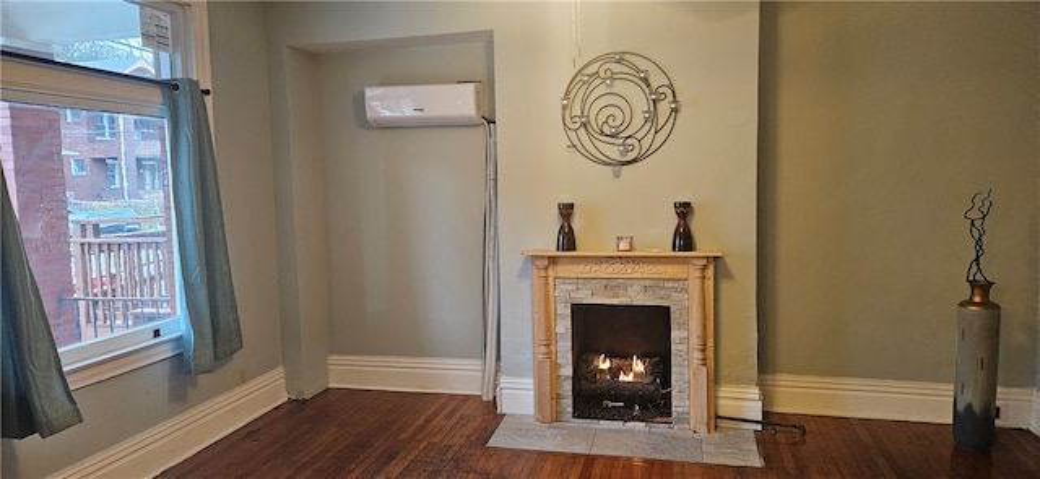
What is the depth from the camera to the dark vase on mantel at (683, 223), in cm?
340.2
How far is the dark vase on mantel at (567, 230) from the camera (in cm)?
354.7
